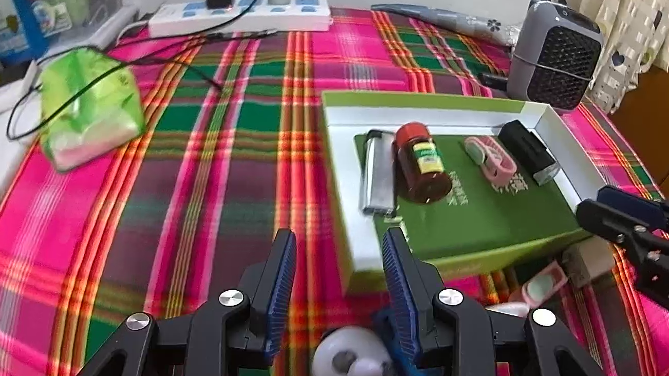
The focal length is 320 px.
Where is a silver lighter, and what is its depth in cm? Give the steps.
Location: (377, 174)
Edge pixels: (361, 172), (395, 172)
Span in the image = 395 - 361 = 34 px
Physical span ≈ 2.3 cm
Depth = focal length · physical span / span in the image = 320 · 2.3 / 34 = 21.6 cm
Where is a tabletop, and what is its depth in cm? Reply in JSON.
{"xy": [214, 166], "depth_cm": 22.1}
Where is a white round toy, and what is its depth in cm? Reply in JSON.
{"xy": [355, 364], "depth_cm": 12.1}
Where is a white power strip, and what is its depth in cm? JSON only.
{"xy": [291, 20], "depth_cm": 38.8}
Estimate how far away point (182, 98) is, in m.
0.274
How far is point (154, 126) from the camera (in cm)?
24.4
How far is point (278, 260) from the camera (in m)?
0.097
